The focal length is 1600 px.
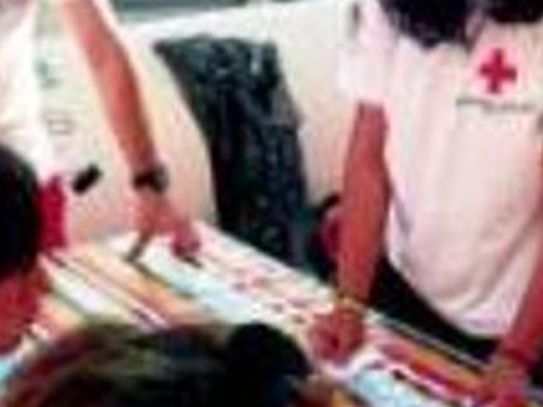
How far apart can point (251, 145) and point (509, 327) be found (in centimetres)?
216

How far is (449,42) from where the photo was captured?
205 cm

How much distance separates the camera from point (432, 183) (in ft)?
7.00

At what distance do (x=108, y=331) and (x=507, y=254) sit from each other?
107 cm

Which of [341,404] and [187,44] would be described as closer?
[341,404]

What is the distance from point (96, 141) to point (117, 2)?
855 cm

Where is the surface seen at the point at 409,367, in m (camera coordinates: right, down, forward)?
(0.18, 0.22, 2.11)

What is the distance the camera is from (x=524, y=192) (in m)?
2.09

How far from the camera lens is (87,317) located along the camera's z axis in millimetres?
2291

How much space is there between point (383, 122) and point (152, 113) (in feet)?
6.43

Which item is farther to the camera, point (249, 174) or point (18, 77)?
point (249, 174)

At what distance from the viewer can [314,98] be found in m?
4.45

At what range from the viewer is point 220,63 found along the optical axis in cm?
417

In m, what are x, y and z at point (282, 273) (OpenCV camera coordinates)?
(0.02, 0.11, 2.53)

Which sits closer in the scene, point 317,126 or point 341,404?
point 341,404

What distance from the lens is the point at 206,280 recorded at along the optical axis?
2478 millimetres

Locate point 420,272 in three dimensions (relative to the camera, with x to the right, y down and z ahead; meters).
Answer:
(0.21, 0.10, 2.22)

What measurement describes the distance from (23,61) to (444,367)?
88cm

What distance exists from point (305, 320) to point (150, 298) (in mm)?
250

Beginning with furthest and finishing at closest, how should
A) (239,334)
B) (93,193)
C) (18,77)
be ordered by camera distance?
(93,193), (18,77), (239,334)

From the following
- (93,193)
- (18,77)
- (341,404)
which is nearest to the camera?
(341,404)

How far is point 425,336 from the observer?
7.26 feet

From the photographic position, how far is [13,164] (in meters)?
1.51
